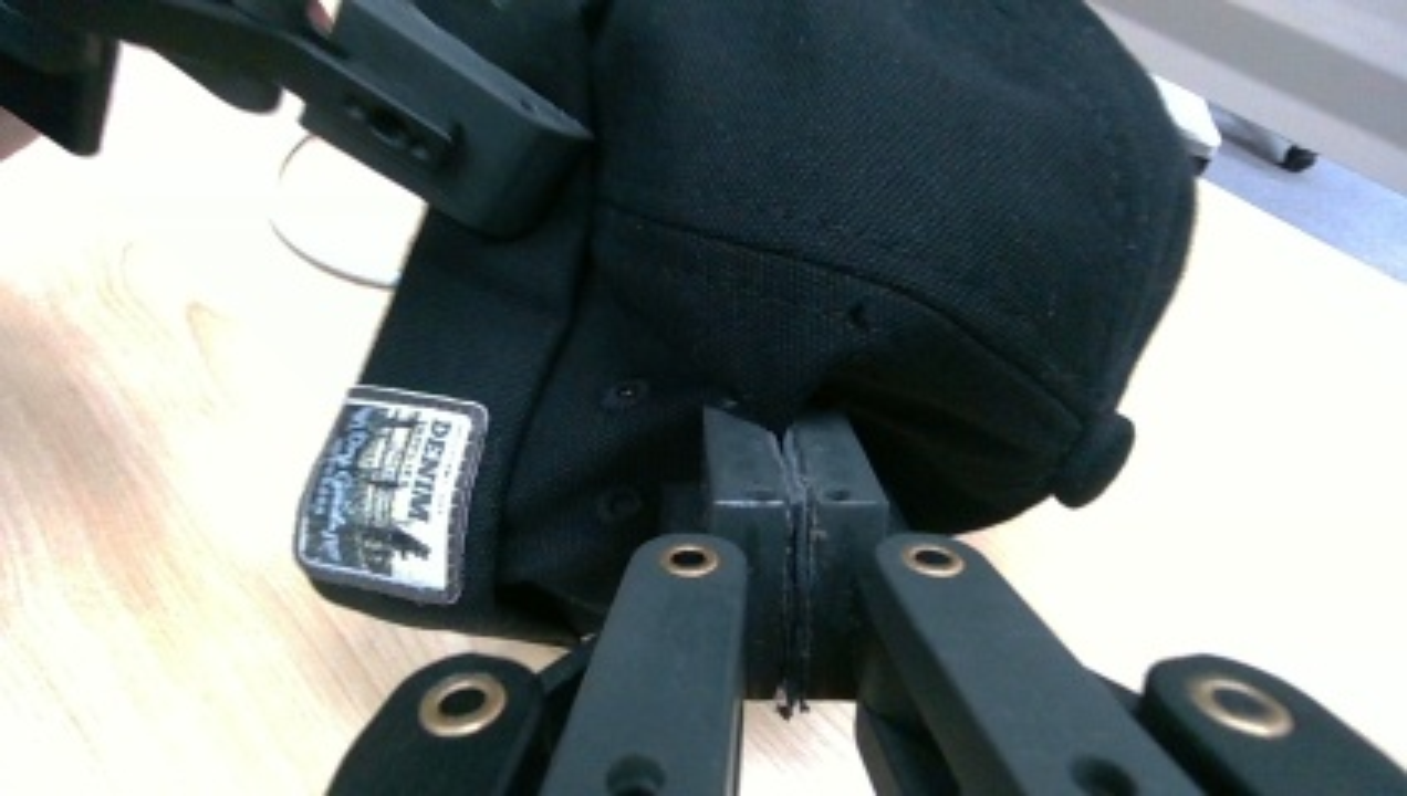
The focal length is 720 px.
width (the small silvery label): 0.03 m
